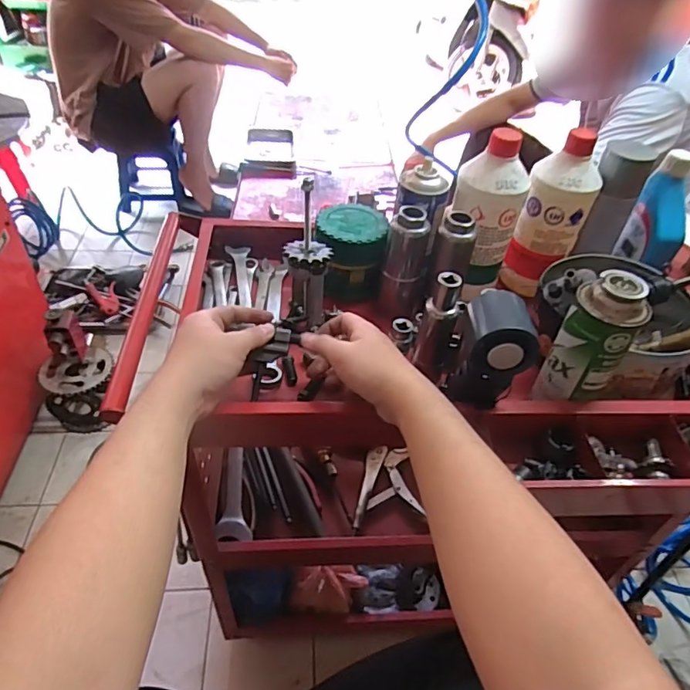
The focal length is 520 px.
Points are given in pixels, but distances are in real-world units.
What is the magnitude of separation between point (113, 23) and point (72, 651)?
210.5 cm

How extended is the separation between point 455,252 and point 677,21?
1007mm

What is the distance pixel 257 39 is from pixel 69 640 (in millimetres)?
2254

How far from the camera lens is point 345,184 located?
7.005ft

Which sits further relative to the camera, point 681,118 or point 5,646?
point 681,118

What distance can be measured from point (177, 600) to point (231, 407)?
74.1cm

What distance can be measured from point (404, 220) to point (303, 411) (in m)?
0.257

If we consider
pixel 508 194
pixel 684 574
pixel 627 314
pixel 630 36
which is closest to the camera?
pixel 627 314

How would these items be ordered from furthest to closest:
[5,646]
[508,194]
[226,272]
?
[226,272] > [508,194] > [5,646]

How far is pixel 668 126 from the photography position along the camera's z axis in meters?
1.196

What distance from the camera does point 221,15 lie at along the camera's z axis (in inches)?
82.01

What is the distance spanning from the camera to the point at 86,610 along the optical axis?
261mm

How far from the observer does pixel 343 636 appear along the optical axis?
1.023m

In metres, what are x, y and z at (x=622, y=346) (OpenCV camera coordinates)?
(0.265, 0.001, 0.497)

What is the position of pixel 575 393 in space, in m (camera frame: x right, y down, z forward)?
(0.242, 0.051, 0.546)

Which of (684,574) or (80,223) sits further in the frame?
(80,223)

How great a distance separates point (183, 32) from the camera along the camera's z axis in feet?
5.803

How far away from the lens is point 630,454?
1.841ft

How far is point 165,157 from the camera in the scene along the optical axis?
2.184 meters

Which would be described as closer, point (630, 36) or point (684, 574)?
point (684, 574)

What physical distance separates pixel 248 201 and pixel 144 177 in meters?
0.785

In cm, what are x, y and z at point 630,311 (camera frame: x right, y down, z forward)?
(26.3, -3.1, 47.9)

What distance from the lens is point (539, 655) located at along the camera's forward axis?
286mm
